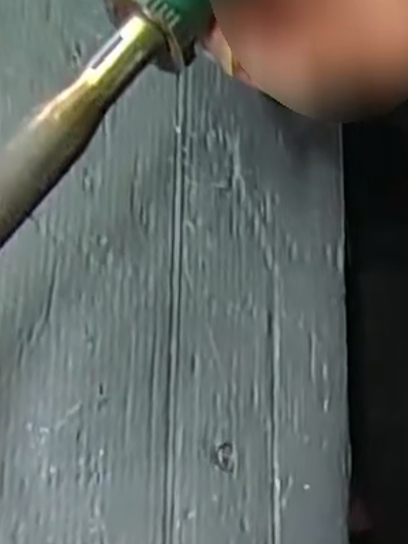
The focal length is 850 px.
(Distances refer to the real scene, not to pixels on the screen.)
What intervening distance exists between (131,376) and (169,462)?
3.5 cm

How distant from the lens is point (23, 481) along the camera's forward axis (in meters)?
0.304

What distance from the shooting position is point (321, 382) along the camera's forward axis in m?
0.317

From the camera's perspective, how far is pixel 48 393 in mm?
314

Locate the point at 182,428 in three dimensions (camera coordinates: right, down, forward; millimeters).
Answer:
(-8, 58, 312)

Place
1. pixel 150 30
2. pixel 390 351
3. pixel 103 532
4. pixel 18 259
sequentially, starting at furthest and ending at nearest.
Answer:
pixel 390 351 > pixel 18 259 > pixel 103 532 > pixel 150 30

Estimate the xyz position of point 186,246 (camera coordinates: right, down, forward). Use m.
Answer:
(-0.007, -0.010, 0.334)

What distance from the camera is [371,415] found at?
19.60 inches

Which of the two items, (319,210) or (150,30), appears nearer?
(150,30)

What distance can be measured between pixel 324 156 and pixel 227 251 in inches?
2.42

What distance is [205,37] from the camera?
289 millimetres

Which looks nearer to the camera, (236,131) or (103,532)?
(103,532)

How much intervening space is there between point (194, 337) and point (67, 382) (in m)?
0.050

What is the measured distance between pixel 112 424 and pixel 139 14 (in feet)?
0.469

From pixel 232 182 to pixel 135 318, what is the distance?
6.8cm

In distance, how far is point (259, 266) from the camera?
328 millimetres

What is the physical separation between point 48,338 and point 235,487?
0.089 m

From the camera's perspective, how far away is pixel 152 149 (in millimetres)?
346

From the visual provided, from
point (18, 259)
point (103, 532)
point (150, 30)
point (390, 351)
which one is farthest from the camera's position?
point (390, 351)

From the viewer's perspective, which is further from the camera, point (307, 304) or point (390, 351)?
point (390, 351)

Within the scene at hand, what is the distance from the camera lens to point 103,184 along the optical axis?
34.1 cm

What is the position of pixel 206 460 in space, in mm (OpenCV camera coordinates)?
(1, 69, 308)

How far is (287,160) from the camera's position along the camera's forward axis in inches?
13.61
